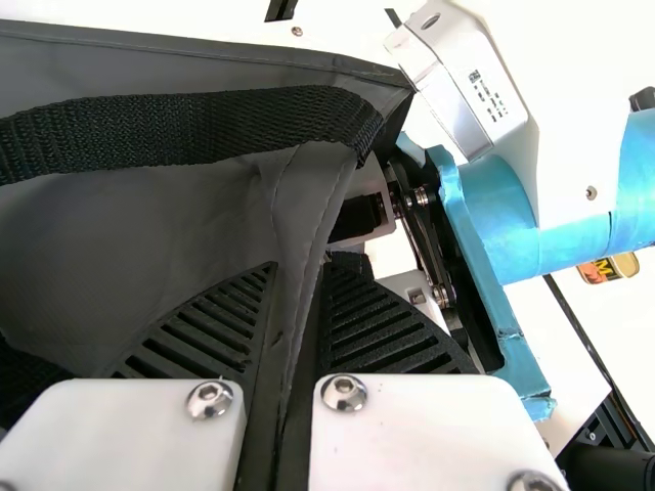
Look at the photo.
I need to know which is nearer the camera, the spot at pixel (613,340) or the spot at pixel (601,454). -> the spot at pixel (601,454)
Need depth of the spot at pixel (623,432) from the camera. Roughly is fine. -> 504 mm
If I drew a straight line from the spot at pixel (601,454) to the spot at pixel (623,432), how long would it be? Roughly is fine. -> 101 mm
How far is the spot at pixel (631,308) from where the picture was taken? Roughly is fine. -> 581 mm
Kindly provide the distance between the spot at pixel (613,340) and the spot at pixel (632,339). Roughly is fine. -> 44 mm
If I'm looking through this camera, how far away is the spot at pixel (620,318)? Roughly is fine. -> 565 mm
